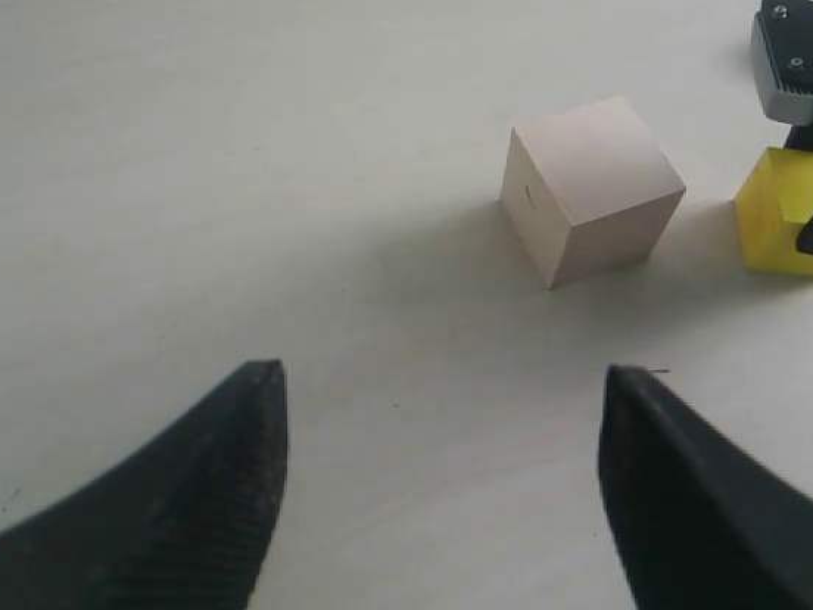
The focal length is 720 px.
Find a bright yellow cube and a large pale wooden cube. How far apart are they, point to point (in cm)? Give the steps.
Bright yellow cube: at (775, 215), depth ≈ 45.5 cm
Large pale wooden cube: at (591, 190), depth ≈ 42.6 cm
Difference in the image plane ≈ 12.1 cm
Depth difference = 45.5 − 42.6 = 2.9 cm
Distance = √(difference in the image plane² + depth difference²) = √(12.1² + 2.9²) = 12.4 cm
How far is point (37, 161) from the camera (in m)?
0.517
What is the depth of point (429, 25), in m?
0.614
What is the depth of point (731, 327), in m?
0.468
